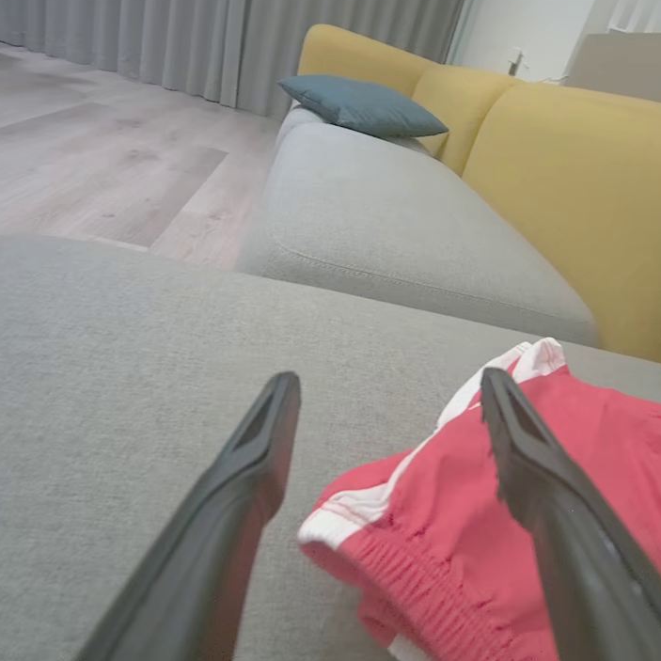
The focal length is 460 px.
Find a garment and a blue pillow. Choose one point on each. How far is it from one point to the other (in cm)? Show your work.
Garment: pixel (410, 532), depth ≈ 15.5 cm
Blue pillow: pixel (364, 106), depth ≈ 155.6 cm
Offset across the image ≈ 87.9 cm
Depth offset = 155.6 - 15.5 = 140.1 cm
Distance = √(offset across the image² + depth offset²) = √(87.9² + 140.1²) = 165.4 cm
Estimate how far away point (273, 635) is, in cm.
17.1
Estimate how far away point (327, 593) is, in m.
0.189
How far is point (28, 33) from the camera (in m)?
2.884
